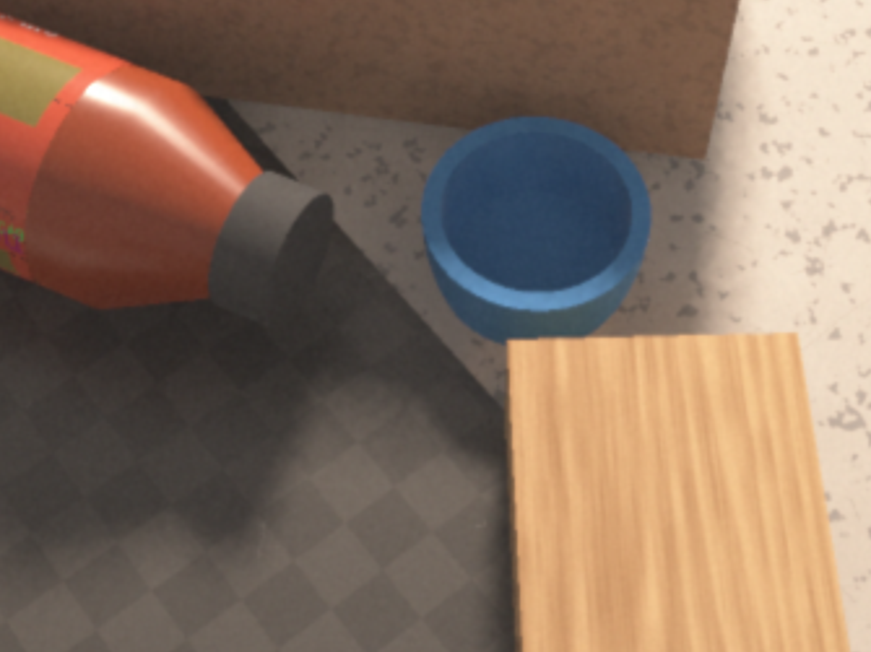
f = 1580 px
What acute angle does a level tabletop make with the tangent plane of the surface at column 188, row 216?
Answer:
38°
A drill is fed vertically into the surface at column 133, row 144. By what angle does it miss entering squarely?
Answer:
27°
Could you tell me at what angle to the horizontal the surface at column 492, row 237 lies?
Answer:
0°
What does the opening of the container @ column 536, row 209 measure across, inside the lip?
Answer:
41 millimeters
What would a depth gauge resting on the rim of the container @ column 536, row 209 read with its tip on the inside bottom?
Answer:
21 millimeters
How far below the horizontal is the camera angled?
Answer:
61°
